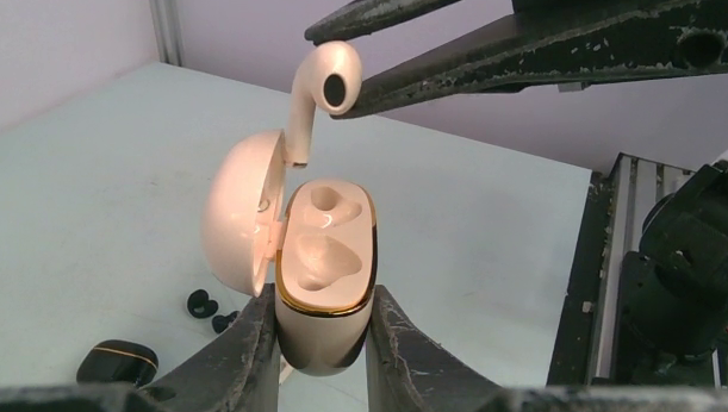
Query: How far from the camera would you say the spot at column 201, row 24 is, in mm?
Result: Around 835 mm.
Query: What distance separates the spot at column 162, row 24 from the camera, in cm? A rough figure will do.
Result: The depth is 84 cm.
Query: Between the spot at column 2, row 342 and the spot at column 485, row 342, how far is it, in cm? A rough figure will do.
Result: Estimated: 39 cm.
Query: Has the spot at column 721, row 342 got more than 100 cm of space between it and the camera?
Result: no
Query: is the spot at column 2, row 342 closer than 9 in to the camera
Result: no
